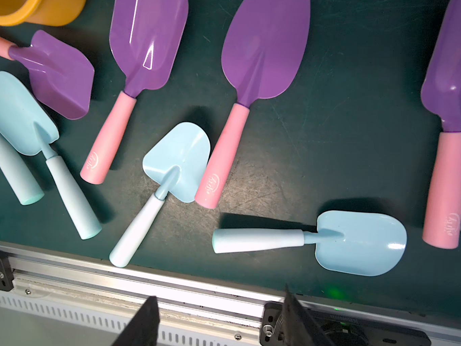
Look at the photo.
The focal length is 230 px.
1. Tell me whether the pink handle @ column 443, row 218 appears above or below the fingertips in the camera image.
In the camera image, the pink handle @ column 443, row 218 is above the fingertips.
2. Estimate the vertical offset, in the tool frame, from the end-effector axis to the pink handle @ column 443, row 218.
The up/down offset of the pink handle @ column 443, row 218 from the tool axis, in the end effector's frame, is 3.2 centimetres down.
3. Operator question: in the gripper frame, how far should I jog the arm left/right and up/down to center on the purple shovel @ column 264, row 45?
In the tool frame, pointing the fingers straight at the purple shovel @ column 264, row 45 calls for a shift of 4.2 centimetres to the right and 10.0 centimetres up.
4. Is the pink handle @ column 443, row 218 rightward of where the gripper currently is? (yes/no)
yes
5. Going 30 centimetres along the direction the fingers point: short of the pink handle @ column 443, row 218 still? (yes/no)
no
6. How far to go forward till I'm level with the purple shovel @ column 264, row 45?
Around 17.7 centimetres to go.
